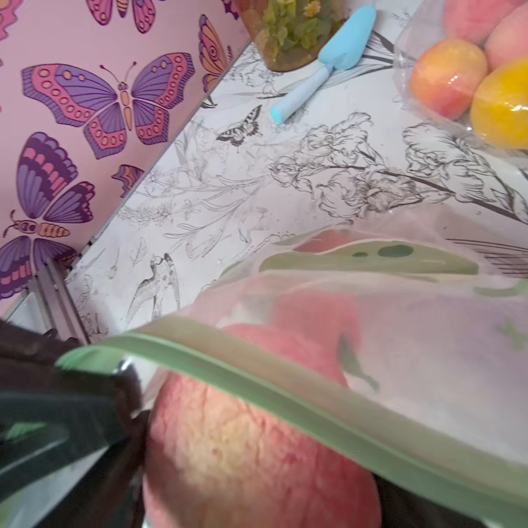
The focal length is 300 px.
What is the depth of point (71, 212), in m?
0.595
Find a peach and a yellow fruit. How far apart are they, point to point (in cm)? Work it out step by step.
Peach: at (452, 68), depth ~ 28.0 cm
Yellow fruit: at (516, 119), depth ~ 25.0 cm
Offset in the image plane ~ 6.8 cm
Depth offset = 28.0 - 25.0 = 3.0 cm
Total distance = sqrt(offset in the image plane**2 + depth offset**2) = sqrt(6.8**2 + 3.0**2) = 7.4 cm
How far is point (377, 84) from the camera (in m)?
0.394
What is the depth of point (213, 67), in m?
0.640
